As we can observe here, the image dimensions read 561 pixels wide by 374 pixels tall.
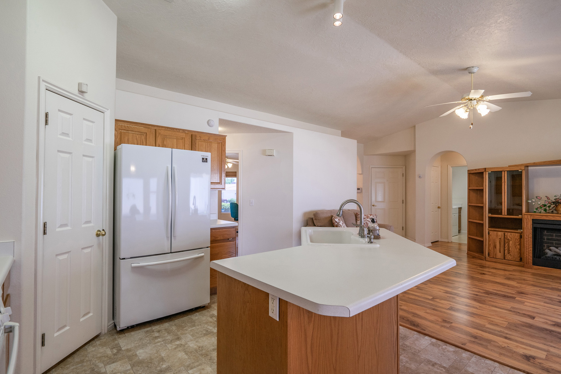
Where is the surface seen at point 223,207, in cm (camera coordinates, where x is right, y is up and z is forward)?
(-190, -71, 941)

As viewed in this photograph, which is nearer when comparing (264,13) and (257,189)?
(264,13)

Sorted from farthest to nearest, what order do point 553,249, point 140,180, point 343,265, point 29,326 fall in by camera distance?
point 553,249, point 140,180, point 29,326, point 343,265

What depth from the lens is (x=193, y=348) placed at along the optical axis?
7.09 ft

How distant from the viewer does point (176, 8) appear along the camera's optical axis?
235 centimetres

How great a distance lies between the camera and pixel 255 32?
107 inches

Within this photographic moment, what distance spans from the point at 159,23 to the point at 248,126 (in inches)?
91.9

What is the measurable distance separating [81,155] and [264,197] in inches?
131

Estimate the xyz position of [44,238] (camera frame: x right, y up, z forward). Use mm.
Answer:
(-1560, -342, 1829)

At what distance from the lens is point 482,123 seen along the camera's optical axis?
18.3 ft

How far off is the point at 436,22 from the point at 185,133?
115 inches

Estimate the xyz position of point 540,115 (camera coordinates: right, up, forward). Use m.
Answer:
(4.50, 1.23, 4.93)

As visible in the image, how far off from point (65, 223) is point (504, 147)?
21.9ft

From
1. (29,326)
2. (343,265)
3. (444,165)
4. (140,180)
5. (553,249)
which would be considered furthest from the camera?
(444,165)

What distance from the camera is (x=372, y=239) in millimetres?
1993

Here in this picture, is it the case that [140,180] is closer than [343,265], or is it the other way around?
[343,265]

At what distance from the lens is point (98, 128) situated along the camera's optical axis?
2.32 metres

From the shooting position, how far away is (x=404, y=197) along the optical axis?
7.66m

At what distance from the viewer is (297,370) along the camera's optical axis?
1.08 m

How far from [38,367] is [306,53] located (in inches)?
138

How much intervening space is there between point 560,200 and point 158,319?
6071 millimetres

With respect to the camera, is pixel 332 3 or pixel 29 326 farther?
pixel 332 3

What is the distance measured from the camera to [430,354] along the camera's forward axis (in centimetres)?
213
